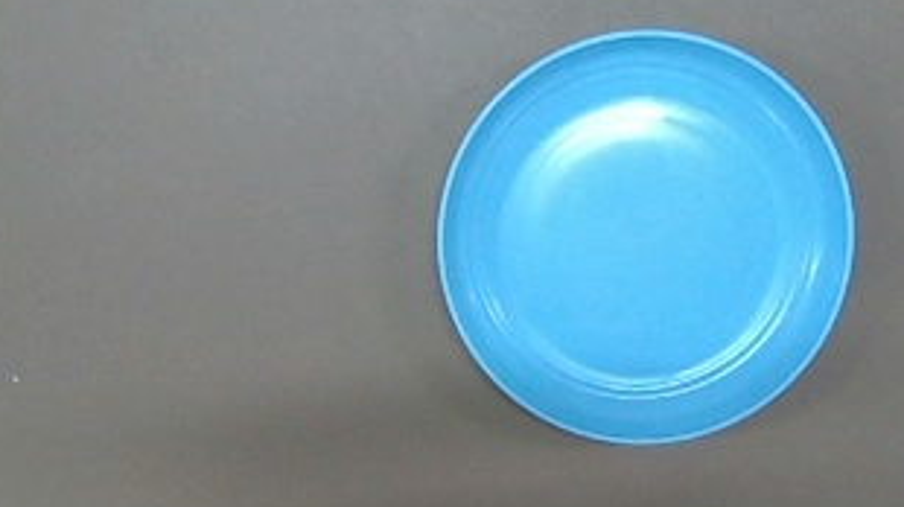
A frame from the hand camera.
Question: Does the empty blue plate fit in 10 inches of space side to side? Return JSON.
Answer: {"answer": true}

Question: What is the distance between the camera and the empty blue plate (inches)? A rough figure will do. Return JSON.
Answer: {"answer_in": 22}

